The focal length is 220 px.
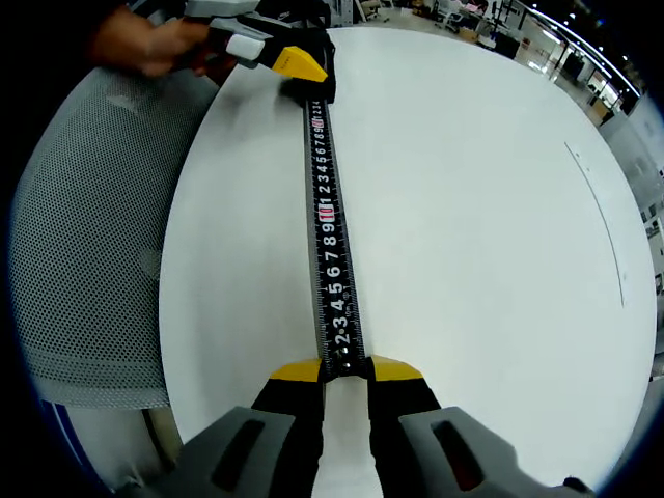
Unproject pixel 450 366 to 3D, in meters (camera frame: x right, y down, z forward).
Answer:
(0.074, 0.074, 0.122)

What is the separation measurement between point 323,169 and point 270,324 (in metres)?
0.116

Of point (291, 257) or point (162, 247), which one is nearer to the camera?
point (291, 257)

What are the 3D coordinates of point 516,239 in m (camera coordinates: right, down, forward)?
(0.151, -0.015, 0.147)

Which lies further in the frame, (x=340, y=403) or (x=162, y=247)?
(x=162, y=247)

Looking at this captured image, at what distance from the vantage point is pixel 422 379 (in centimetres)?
7.9

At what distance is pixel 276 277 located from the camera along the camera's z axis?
14.4 cm

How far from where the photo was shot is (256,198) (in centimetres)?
16.4

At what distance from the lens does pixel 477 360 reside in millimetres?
121

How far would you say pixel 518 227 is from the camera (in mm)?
149

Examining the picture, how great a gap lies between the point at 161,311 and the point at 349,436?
6.97 inches

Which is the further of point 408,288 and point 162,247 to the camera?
point 162,247

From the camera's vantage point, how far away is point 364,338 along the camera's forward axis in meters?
0.131

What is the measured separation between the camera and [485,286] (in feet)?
0.448

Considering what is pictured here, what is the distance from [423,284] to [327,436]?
0.404 ft

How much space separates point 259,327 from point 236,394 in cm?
5.6

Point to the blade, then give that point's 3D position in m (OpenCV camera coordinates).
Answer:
(327, 208), at (-0.009, -0.032, 0.143)

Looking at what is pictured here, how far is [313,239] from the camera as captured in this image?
136mm
